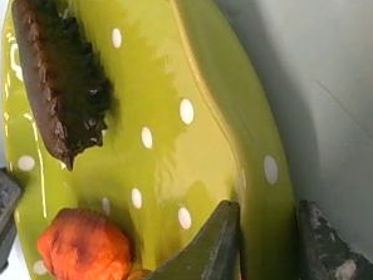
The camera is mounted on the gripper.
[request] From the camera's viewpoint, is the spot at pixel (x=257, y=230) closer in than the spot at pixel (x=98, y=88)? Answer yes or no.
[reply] yes
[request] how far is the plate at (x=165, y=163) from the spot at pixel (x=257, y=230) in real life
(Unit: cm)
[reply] approx 7.0 cm
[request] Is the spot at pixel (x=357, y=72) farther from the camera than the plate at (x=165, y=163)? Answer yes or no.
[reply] no
